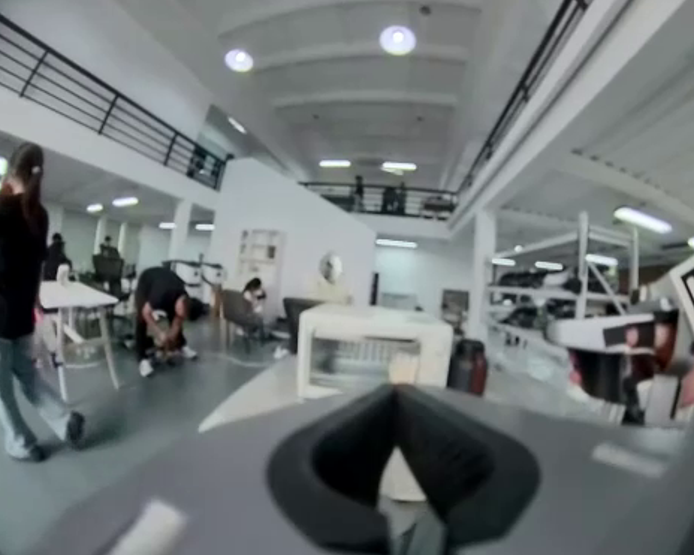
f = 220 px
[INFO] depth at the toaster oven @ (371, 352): 84.8 centimeters
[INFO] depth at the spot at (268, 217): 451.6 centimeters
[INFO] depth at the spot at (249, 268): 455.3 centimeters
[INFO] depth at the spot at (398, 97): 462.4 centimeters
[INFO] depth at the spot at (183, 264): 378.0 centimeters
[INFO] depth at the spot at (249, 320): 273.3 centimeters
